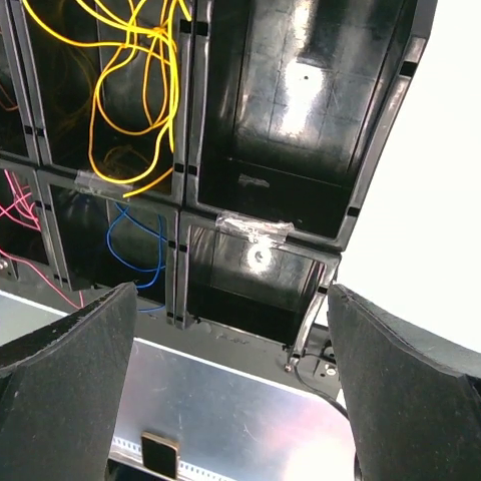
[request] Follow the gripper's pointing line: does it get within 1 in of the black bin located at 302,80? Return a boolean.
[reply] False
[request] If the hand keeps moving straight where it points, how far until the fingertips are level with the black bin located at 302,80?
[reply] 194 mm.
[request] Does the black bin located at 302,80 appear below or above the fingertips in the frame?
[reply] Above.
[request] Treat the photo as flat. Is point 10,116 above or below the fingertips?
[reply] Above.
